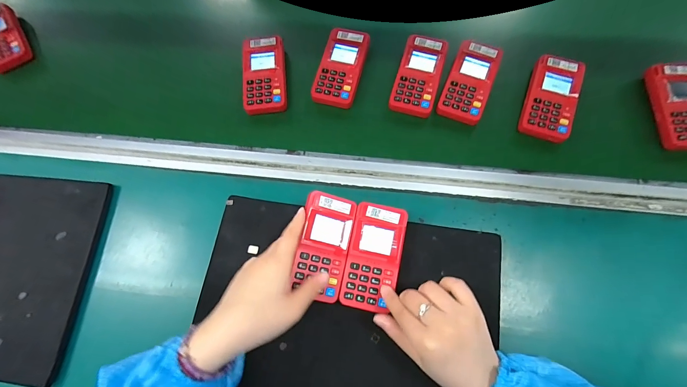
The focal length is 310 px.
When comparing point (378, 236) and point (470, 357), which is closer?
point (470, 357)

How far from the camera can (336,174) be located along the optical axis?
42.3 centimetres

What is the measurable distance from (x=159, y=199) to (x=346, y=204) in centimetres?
25.7

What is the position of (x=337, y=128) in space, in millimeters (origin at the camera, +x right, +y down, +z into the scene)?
(-9, -99, 472)

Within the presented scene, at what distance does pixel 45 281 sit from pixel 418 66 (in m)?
0.57

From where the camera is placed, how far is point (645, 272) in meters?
0.37

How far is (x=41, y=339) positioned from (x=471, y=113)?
61.5cm

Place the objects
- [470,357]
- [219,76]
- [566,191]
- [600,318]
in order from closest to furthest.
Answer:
[470,357] < [600,318] < [566,191] < [219,76]

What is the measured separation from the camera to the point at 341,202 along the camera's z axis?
37.4cm

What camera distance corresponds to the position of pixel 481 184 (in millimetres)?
411

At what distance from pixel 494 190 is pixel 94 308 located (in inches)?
21.23

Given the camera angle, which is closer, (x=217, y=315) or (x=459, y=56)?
(x=217, y=315)

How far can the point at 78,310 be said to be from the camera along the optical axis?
384 mm

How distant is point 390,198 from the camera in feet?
1.35

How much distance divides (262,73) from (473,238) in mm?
369

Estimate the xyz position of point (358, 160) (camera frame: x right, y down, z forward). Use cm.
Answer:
(2.0, -4.5, 43.2)

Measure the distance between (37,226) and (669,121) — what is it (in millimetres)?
849

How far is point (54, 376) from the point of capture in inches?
14.30

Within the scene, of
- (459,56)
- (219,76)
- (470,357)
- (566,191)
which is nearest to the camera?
(470,357)

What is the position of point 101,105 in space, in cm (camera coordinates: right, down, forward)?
(-53.2, -19.3, 68.3)

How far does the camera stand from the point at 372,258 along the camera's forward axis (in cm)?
36.2

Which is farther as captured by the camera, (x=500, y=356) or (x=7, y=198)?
(x=7, y=198)

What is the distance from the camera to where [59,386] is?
14.45 inches
